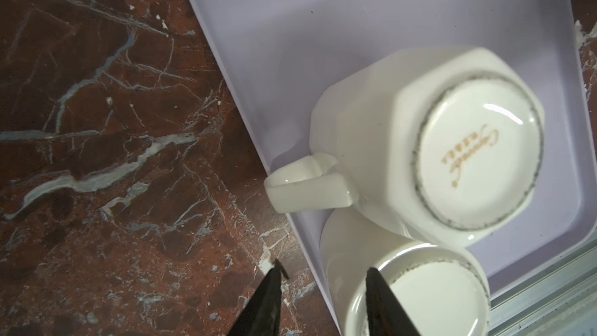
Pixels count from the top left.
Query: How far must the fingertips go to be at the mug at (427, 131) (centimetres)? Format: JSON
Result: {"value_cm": 7.0}
